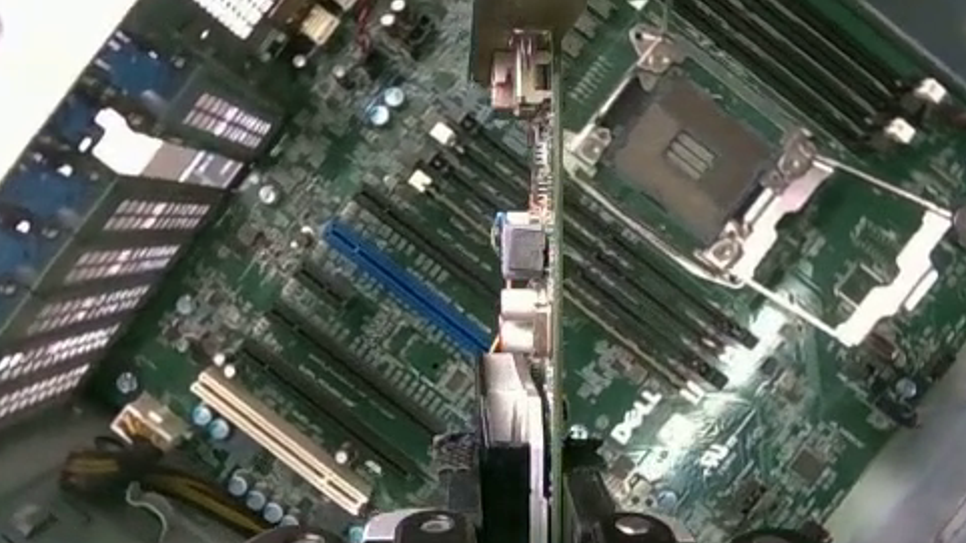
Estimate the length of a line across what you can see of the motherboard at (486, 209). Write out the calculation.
Physical size ≈ 30.1 cm
Endpoints: (279, 50), (848, 486)
Size in pixels = √((848 − 279)² + (486 − 50)²) = 717 px
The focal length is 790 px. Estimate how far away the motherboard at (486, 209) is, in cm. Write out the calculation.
Depth = focal length × physical size ÷ size in pixels = 790 × 30.1 ÷ 717 = 33.2 cm
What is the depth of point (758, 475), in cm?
33.3
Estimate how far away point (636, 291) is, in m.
0.33
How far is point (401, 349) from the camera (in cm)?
33.2
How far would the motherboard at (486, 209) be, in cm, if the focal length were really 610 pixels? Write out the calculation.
Depth = focal length × physical size ÷ size in pixels = 610 × 30.1 ÷ 717 = 25.6 cm
